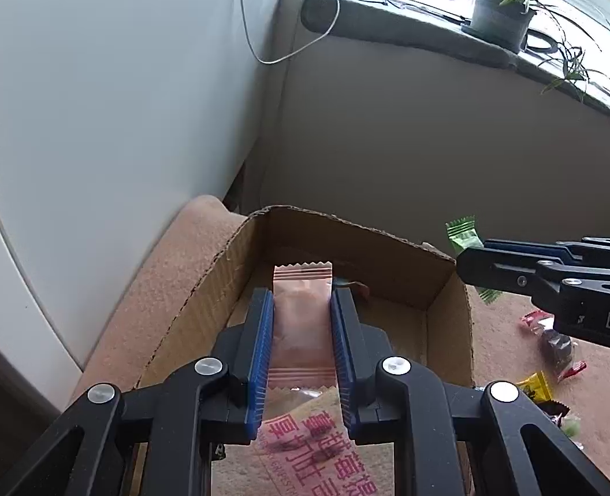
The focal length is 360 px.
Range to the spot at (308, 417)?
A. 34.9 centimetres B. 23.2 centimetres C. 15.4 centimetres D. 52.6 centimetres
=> C
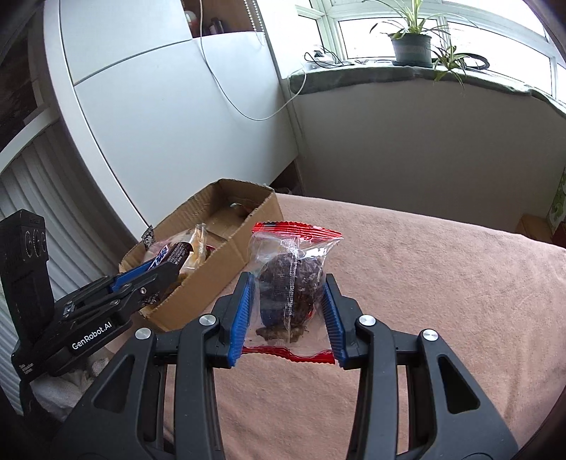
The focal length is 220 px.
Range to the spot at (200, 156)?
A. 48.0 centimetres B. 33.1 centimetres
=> A
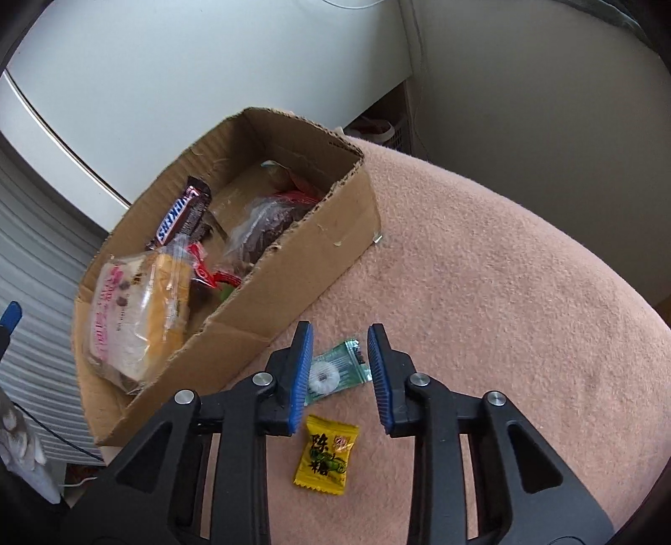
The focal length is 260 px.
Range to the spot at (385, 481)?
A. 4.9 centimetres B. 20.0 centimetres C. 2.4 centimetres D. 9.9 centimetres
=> D
